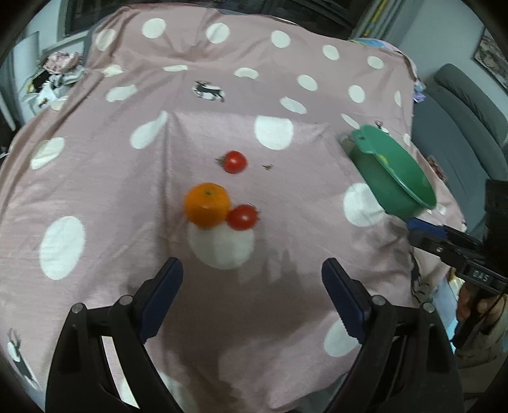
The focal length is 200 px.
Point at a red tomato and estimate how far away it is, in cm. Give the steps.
Position in the image: (244, 217)
Edges: (229, 225), (257, 210)
Size in the image = sqrt((257 - 229)^2 + (225 - 210)^2) = 32 px
Actual size: about 3.1 cm
Depth = focal length * actual size / size in the image = 200 * 3.1 / 32 = 19.4 cm
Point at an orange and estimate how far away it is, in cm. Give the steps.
Position in the image: (207, 204)
Edges: (185, 212), (229, 198)
Size in the image = sqrt((229 - 185)^2 + (212 - 198)^2) = 46 px
Actual size: about 4.1 cm
Depth = focal length * actual size / size in the image = 200 * 4.1 / 46 = 17.8 cm
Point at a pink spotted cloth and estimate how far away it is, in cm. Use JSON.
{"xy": [180, 86], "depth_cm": 32.3}
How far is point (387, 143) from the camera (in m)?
0.34
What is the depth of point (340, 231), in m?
0.23
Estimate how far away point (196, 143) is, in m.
0.24
